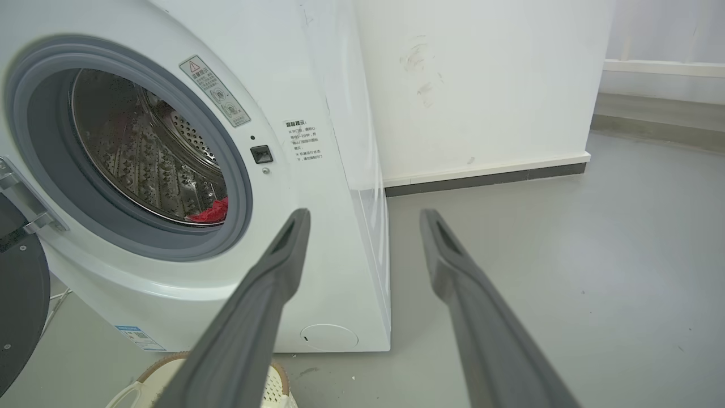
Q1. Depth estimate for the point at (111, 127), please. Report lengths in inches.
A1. about 22.0 inches

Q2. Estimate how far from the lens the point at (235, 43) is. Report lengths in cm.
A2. about 25.6 centimeters

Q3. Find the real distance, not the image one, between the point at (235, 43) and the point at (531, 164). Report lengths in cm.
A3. about 96.2 centimeters

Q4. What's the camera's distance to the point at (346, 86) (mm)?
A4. about 410 millimeters

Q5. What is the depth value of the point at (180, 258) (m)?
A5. about 0.469 meters

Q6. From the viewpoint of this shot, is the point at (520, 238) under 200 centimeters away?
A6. yes

